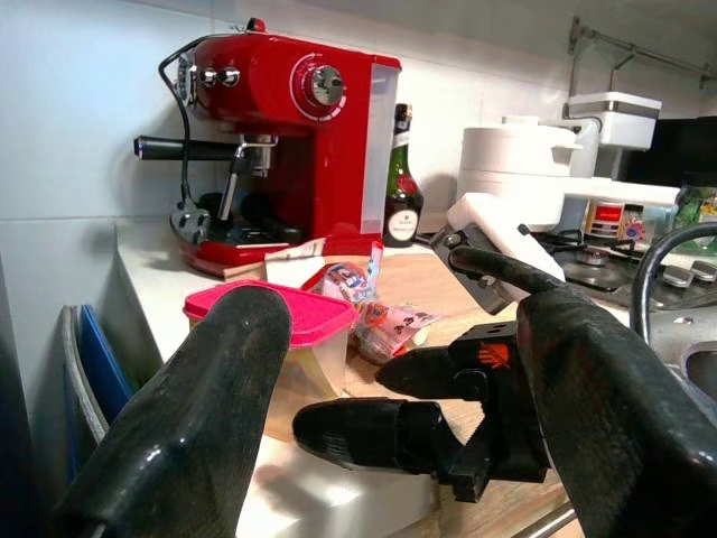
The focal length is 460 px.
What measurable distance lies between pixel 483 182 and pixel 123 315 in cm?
60.8

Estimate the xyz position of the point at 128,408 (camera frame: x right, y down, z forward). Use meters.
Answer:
(-0.032, 0.019, 0.061)

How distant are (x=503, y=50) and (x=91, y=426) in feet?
3.23

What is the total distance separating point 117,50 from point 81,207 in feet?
0.70

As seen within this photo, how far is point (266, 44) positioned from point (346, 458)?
0.44m

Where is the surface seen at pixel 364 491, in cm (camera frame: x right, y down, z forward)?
(0.0, 10.7, 21.8)

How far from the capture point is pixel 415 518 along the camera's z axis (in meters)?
0.24

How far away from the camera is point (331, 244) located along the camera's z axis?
1.916 feet

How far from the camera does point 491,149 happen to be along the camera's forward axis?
0.75 m

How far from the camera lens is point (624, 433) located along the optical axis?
0.202 feet

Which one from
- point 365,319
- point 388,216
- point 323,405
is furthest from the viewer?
point 388,216

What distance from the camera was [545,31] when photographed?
101.3cm

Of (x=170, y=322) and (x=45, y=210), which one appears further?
(x=45, y=210)

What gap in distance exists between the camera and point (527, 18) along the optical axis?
0.97 metres

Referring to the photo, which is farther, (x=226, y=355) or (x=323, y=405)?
(x=323, y=405)

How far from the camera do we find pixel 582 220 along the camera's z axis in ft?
2.99

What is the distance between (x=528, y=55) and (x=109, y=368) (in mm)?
1009

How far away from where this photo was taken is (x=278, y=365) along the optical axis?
9.4cm

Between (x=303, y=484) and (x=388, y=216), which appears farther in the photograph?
(x=388, y=216)

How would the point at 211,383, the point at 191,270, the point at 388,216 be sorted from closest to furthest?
the point at 211,383 → the point at 191,270 → the point at 388,216

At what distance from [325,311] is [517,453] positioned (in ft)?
0.43

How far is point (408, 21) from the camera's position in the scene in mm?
830

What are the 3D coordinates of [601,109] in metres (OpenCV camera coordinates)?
(0.536, -0.364, 1.023)
